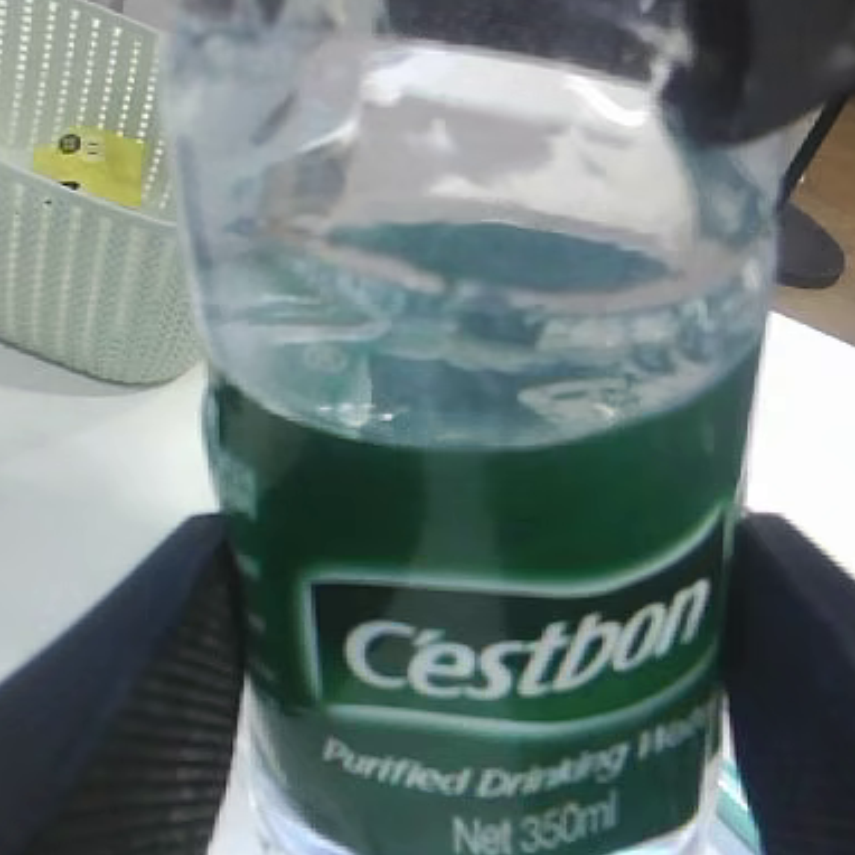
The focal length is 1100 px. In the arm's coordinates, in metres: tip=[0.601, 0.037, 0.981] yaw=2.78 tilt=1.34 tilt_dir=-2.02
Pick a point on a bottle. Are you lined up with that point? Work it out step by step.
Bottle: pixel (480, 274)
Going straight down, the gripper lands at: (486, 595)
Offset right in the picture ≈ -0.015 m
Offset up in the picture ≈ 0.000 m
Picture right, in the arm's axes = (cos(yaw), sin(yaw)) = (cos(2.78), sin(2.78)) = (-0.935, 0.354)
Picture up, in the arm's axes = (-sin(yaw), cos(yaw)) = (-0.354, -0.935)
Move = offset right × picture right + offset up × picture up = -0.015 × (-0.935, 0.354) + 0.000 × (-0.354, -0.935) = (0.014, -0.005) m
Goal = tip + move = (0.601, 0.037) + (0.014, -0.005) = (0.615, 0.032) m
Distance to move = √(0.014² + (-0.005)²) = 0.015 m
Lined up (within 0.02 m)? 0.015 < 0.02, so yes
